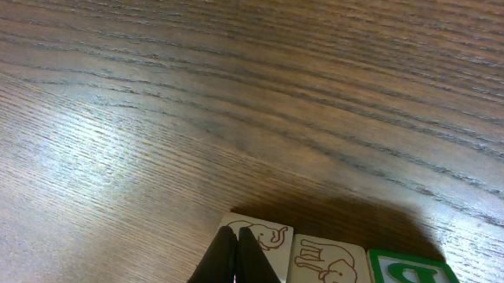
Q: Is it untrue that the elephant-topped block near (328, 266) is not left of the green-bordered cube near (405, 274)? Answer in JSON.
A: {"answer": "yes"}
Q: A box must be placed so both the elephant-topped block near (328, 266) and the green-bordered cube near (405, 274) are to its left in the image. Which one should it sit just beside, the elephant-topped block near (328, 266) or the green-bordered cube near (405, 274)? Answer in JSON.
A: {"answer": "the green-bordered cube"}
